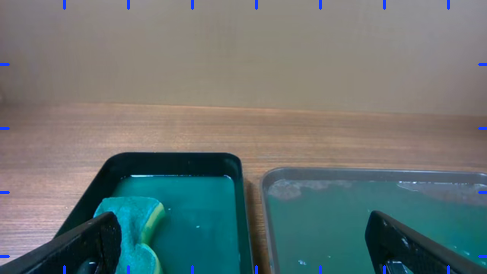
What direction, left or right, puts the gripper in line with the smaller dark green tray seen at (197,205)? left
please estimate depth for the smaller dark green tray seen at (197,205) roughly 0.325 m
